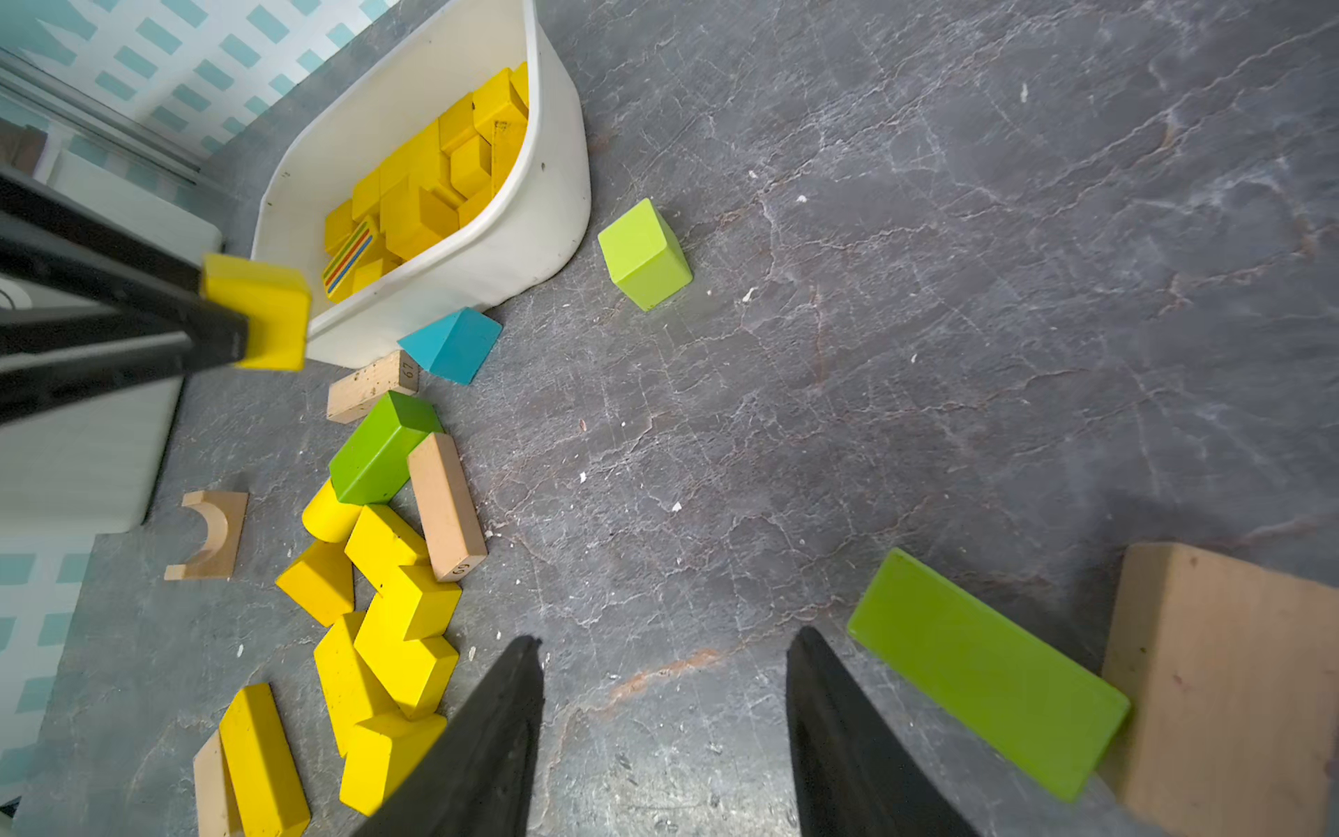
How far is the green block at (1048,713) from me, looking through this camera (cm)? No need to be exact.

Maybe 12 cm.

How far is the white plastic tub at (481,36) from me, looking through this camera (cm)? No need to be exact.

Maybe 29 cm.

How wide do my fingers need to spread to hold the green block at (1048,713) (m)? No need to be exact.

0.03 m wide.

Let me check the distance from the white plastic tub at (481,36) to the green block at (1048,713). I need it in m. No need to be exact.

About 0.40 m apart.

